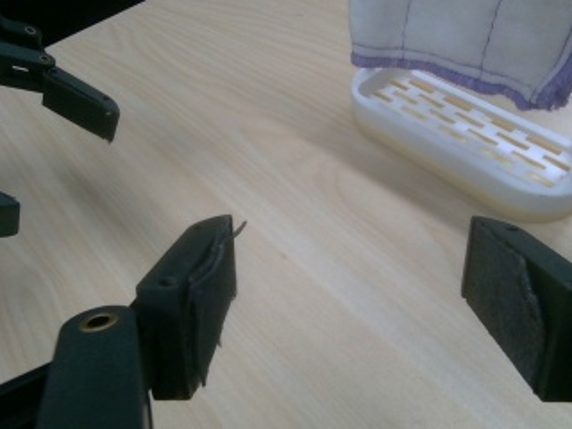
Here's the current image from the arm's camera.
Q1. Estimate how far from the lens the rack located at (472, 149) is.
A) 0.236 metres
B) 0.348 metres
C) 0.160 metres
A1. A

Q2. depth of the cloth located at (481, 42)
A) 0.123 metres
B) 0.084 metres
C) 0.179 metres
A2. C

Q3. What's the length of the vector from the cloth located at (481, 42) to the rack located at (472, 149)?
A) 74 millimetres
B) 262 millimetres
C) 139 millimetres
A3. A

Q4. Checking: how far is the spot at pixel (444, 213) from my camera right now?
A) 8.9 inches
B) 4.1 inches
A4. A

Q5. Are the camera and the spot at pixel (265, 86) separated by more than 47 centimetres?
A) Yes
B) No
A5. B

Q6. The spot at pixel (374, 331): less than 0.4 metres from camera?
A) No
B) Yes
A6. B

